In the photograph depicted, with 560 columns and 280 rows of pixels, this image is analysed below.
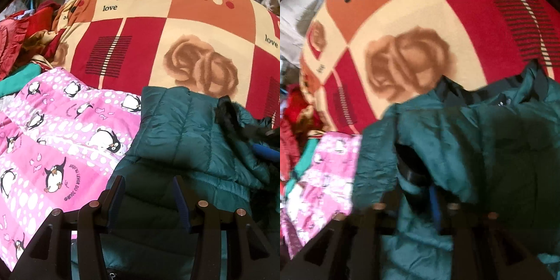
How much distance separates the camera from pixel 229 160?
6.08 inches

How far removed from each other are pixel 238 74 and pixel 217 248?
0.370 m

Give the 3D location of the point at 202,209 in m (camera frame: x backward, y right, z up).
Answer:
(-0.065, 0.037, -0.042)

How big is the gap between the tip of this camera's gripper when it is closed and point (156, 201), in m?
0.028

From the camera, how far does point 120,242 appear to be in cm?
9.9

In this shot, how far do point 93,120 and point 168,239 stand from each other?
0.717ft

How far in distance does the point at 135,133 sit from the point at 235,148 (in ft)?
0.545

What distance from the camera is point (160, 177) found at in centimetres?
15.0

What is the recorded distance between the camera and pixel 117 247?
9.5 cm

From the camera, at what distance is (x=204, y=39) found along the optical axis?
235 mm

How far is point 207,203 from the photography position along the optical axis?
0.229ft

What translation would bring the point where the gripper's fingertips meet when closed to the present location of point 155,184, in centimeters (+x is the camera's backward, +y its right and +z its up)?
(-1.5, 0.8, -1.1)

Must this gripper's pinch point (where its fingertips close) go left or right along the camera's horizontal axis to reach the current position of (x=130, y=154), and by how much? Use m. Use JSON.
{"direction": "left", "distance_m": 0.022}

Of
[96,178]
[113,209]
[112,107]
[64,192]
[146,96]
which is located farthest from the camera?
[112,107]

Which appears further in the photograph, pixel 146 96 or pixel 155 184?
pixel 146 96

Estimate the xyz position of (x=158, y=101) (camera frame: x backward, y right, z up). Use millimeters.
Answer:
(-219, 32, 67)

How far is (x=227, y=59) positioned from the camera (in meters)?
0.236

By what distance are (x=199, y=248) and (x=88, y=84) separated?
1.360 feet

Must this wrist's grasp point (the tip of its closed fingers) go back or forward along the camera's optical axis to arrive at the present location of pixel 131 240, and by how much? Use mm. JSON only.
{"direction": "back", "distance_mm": 28}

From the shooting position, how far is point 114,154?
0.190 meters

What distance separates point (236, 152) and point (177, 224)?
13.5cm

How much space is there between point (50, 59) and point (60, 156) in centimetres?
41.1

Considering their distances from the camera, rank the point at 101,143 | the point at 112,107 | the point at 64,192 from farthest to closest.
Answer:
the point at 112,107 > the point at 101,143 > the point at 64,192

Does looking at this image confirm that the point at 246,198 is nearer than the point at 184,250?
No

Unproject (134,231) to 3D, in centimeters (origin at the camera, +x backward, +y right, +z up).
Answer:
(-10.8, -0.7, -8.9)

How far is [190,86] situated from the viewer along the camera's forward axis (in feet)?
0.938

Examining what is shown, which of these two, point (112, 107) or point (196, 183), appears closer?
point (196, 183)
